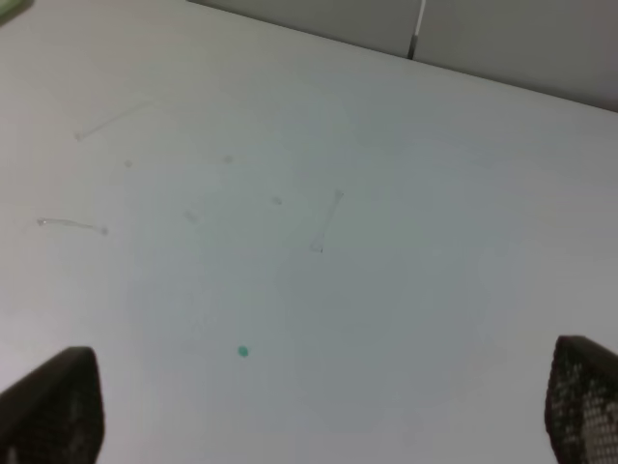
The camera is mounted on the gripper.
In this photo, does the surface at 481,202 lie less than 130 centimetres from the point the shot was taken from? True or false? True.
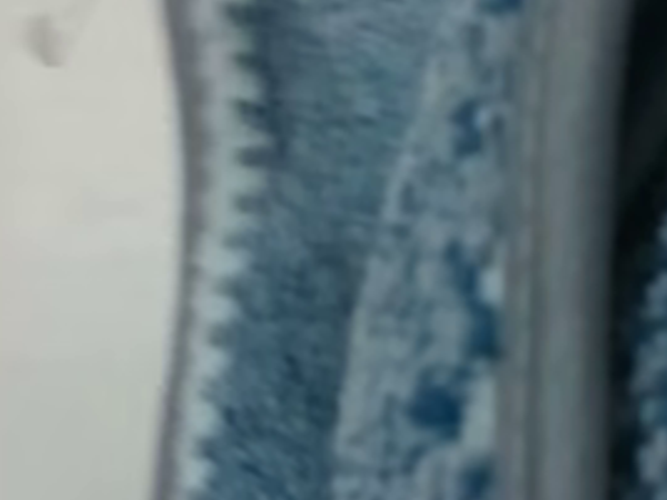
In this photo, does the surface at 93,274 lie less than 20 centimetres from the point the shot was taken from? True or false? False.
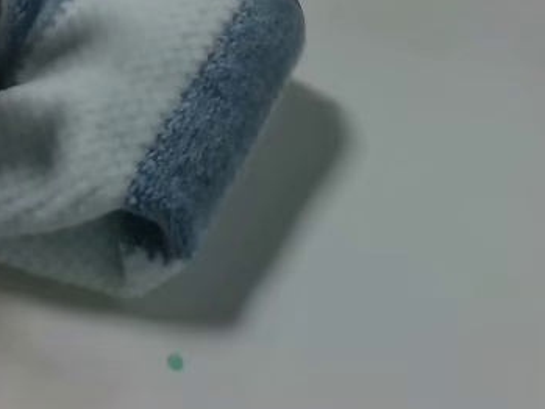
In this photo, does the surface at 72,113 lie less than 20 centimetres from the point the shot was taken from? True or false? False.
